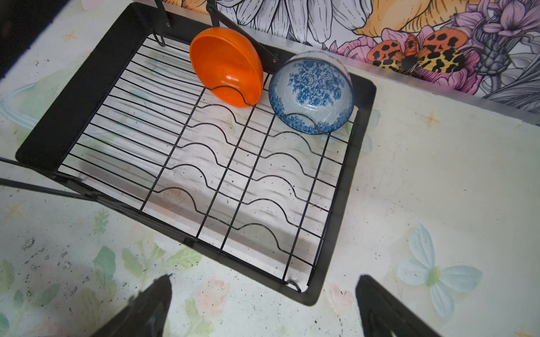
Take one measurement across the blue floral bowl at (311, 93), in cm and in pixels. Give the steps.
Actual span ~ 11.1 cm
Edges: (286, 124), (341, 64)
Apparent span = sqrt((341 - 286)**2 + (124 - 64)**2) = 81 px
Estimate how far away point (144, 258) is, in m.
0.275
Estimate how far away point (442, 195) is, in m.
0.295
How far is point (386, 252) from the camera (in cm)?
27.5
